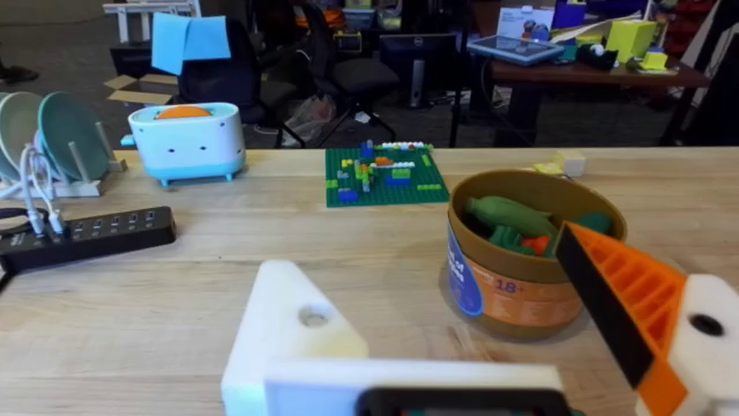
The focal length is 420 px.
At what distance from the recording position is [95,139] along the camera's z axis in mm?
559

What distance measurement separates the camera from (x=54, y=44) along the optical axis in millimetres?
4146

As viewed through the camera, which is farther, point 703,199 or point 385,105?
point 385,105

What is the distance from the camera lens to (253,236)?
481mm

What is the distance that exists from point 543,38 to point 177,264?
1.697 m

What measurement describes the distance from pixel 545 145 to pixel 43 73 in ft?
12.942

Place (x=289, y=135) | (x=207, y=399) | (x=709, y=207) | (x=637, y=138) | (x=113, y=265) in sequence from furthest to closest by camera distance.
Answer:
1. (x=637, y=138)
2. (x=289, y=135)
3. (x=709, y=207)
4. (x=113, y=265)
5. (x=207, y=399)

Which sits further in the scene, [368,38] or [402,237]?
[368,38]

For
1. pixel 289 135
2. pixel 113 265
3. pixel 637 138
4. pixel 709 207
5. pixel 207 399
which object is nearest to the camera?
pixel 207 399

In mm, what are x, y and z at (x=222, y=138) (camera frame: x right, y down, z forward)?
(-186, -96, 544)

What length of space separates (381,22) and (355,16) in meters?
0.197

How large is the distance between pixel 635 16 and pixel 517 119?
575mm

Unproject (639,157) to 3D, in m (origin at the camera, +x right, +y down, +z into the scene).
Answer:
(0.421, -0.084, 0.649)

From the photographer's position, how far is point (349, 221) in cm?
50.7

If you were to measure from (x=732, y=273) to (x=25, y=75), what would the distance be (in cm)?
443.2

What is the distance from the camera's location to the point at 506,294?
32.8 centimetres

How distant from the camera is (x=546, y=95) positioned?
3.570 m

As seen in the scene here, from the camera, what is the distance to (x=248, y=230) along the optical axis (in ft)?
1.611

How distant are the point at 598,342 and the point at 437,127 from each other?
269.1cm

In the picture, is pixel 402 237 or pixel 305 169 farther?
pixel 305 169

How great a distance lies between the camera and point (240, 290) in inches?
16.16

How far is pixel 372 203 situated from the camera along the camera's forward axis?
53.6 cm

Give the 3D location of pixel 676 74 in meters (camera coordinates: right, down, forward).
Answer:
(1.017, -0.452, 1.380)
